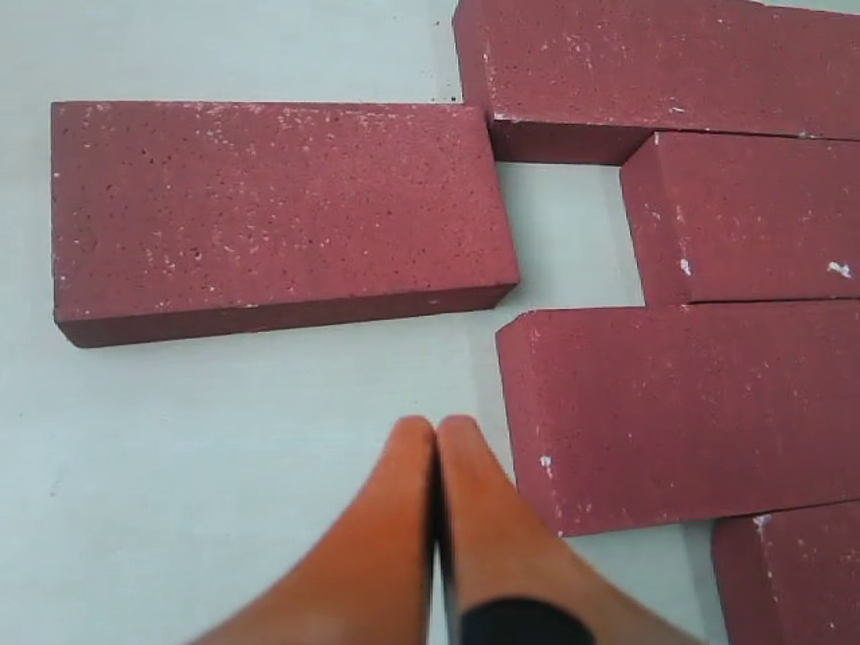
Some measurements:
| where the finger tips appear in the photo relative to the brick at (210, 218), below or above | below |
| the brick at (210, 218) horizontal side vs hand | left |
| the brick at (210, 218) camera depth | 346 mm |
